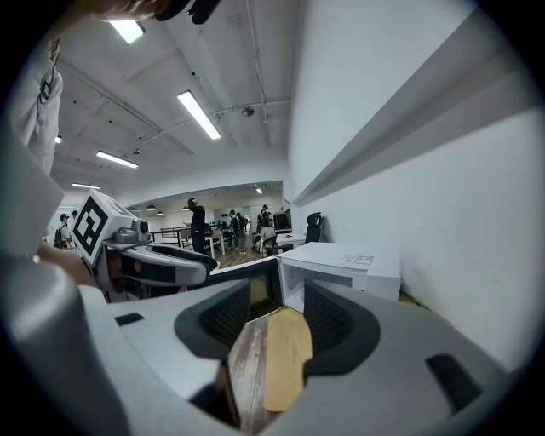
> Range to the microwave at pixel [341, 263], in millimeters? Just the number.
351
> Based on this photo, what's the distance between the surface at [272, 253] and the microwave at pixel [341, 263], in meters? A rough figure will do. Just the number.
3.58
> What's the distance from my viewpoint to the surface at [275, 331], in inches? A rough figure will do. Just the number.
15
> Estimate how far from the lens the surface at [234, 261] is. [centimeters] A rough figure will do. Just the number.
358
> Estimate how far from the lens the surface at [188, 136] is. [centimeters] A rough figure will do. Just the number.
254
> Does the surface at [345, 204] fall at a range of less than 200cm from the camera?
yes
